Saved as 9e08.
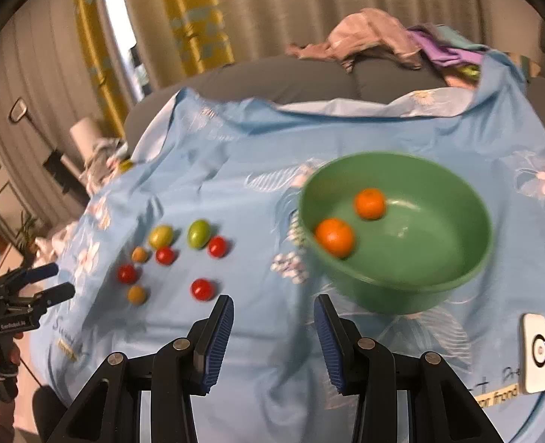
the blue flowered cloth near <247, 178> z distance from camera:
0.369 metres
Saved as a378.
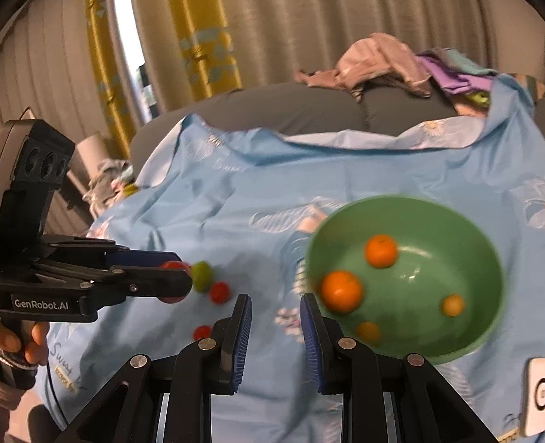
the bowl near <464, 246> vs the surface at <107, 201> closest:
the bowl near <464, 246>
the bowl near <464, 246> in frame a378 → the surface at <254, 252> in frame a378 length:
0.286 metres
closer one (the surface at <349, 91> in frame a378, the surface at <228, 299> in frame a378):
the surface at <228, 299> in frame a378
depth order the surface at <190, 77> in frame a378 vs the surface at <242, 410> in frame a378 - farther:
the surface at <190, 77> in frame a378
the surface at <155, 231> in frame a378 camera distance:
0.390 metres
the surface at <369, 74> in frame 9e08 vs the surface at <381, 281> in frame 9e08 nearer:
the surface at <381, 281> in frame 9e08
